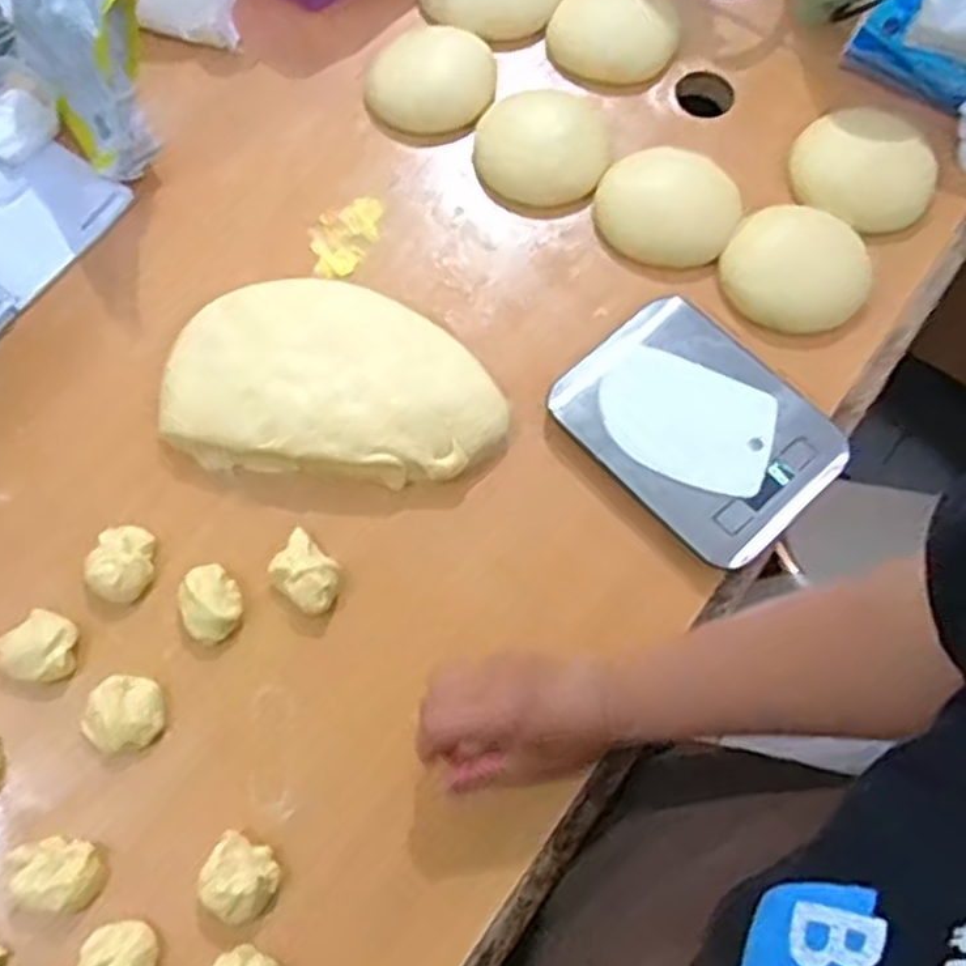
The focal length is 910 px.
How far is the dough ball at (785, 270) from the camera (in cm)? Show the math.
Edges: (716, 270), (873, 270)
Physical span: about 11.5 cm
Apparent span = 873 - 716 = 157 px
Depth = focal length * physical span / apparent span = 910 * 11.5 / 157 = 66.7 cm
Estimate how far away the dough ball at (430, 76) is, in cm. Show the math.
Edges: (363, 84), (496, 84)
Physical span: about 10.9 cm
Apparent span = 496 - 363 = 133 px
Depth = focal length * physical span / apparent span = 910 * 10.9 / 133 = 74.6 cm
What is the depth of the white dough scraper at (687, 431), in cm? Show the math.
Edges: (597, 385), (770, 458)
Physical span: about 12.7 cm
Apparent span = sqrt((770 - 597)^2 + (458 - 385)^2) = 188 px
Depth = focal length * physical span / apparent span = 910 * 12.7 / 188 = 61.5 cm
